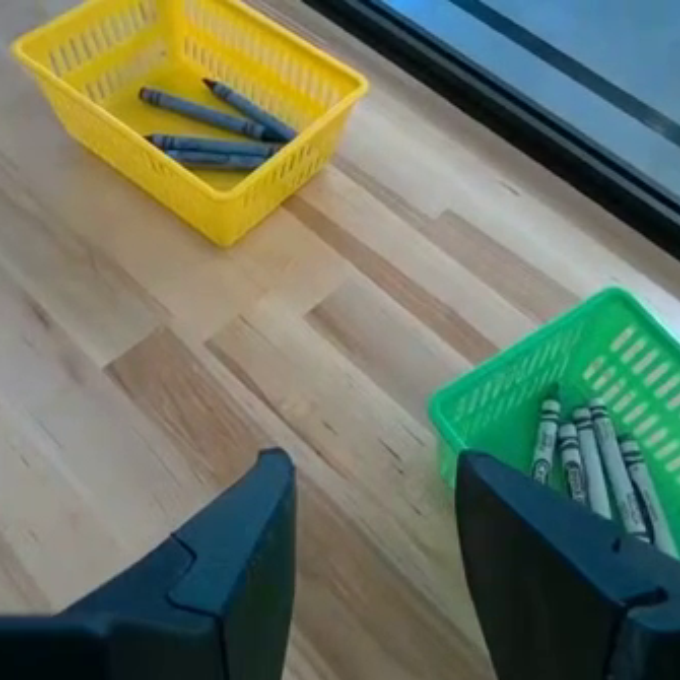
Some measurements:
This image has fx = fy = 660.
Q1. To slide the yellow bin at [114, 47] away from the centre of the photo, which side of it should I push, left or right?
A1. right

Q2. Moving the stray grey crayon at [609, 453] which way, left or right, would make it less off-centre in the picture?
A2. left

